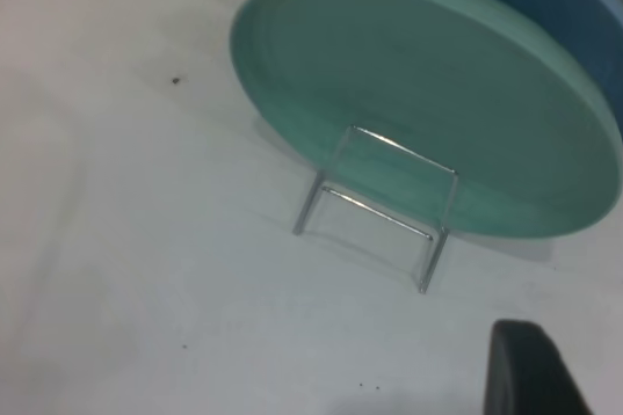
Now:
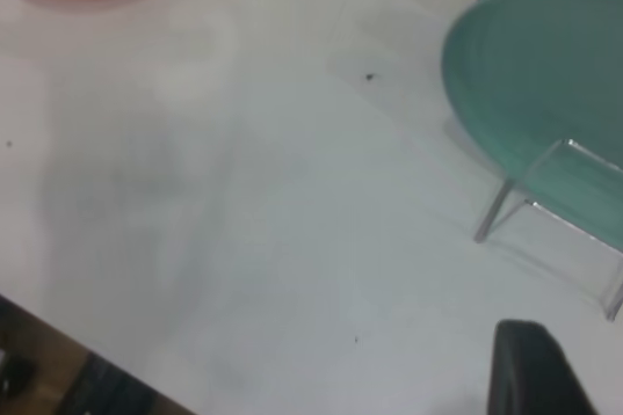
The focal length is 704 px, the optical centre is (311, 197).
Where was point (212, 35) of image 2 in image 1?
[0, 49]
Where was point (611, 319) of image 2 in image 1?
[423, 291]
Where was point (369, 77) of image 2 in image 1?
[175, 81]
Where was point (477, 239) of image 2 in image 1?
[295, 232]
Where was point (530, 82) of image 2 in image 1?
[318, 72]
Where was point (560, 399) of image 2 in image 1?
on the gripper
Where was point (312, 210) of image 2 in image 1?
[126, 222]
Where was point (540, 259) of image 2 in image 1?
[354, 243]
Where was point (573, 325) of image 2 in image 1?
[391, 302]
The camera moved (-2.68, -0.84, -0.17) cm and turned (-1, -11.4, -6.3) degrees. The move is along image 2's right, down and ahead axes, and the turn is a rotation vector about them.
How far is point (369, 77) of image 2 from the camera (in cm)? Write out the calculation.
In image 1: (175, 81)
Lens distortion: small
Corrected for the turn = (175, 81) rotated by (1, 11.4, 6.3) degrees = (330, 64)
Parallax in x = 330 − 369 = -39 px
Pixels from centre = 330 − 311 = 19 px
Depth = (focal length × move right − pixels from centre × move ahead) ÷ parallax = (704 × (-2.68) − 19 × (-0.17)) ÷ (-39) = (-1886.72 − (-3.23)) ÷ (-39) = -1883.49 ÷ (-39) = 48.3 cm
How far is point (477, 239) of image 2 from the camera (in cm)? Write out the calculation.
In image 1: (295, 232)
Lens distortion: small
Corrected for the turn = (295, 232) rotated by (1, 11.4, 6.3) degrees = (433, 226)
Parallax in x = 433 − 477 = -44 px
Pixels from centre = 433 − 311 = 122 px
Depth = (focal length × move right − pixels from centre × move ahead) ÷ parallax = (704 × (-2.68) − 122 × (-0.17)) ÷ (-44) = (-1886.72 − (-20.74)) ÷ (-44) = -1865.98 ÷ (-44) = 42.4 cm
